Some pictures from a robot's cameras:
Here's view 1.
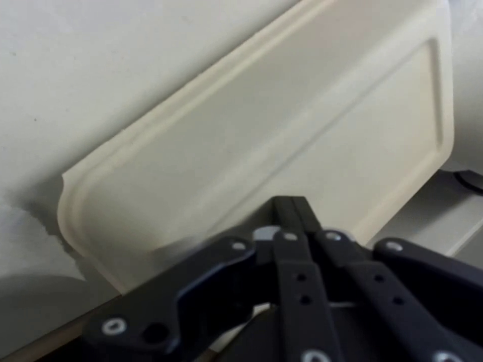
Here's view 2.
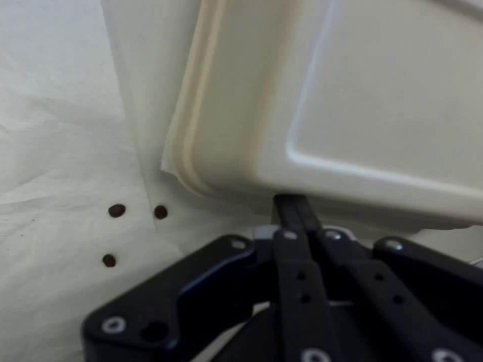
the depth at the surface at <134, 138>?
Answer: Close to 8.4 inches.
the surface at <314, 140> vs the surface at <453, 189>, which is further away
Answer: The surface at <453, 189> lies farther out.
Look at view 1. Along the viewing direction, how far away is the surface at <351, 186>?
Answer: Approximately 7.7 inches.
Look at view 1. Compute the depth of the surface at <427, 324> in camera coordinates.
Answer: Estimated at 3.1 inches.
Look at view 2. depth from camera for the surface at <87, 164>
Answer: Somewhere near 8.2 inches.
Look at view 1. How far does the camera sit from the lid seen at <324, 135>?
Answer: Approximately 6.7 inches.
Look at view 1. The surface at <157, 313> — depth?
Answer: I'd estimate 3.5 inches.
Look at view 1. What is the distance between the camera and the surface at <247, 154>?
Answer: Roughly 6.0 inches from the viewpoint.
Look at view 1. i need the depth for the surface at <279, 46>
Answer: About 7.1 inches.
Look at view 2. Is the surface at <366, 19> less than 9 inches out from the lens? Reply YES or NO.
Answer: YES
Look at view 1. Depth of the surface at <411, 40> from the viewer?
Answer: Somewhere near 7.0 inches.
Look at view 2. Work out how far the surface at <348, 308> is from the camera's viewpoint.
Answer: I'd estimate 3.8 inches.
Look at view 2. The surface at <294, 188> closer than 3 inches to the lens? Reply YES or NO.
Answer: NO
